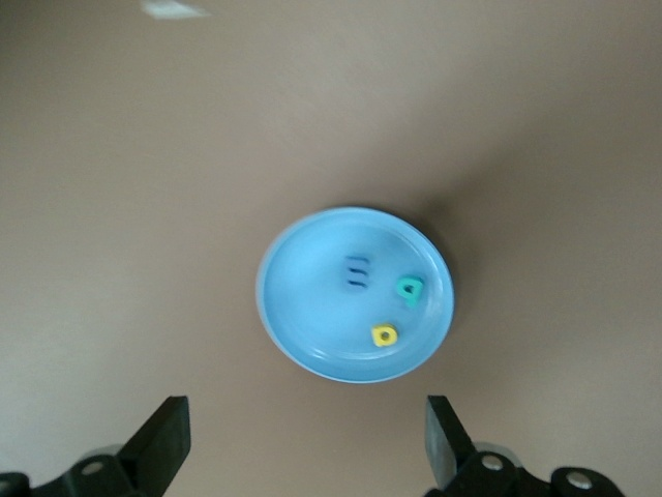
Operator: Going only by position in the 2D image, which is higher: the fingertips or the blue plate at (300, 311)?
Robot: The blue plate at (300, 311) is higher in the 2D image.
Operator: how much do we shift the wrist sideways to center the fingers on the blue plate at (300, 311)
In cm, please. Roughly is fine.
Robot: From here, 3 cm to the left.
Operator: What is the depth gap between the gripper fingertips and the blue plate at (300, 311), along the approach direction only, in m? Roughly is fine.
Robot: Close to 0.27 m.
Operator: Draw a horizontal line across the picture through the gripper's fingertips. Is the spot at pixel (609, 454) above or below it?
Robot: The spot at pixel (609, 454) appears below the gripper's fingertips in the picture.
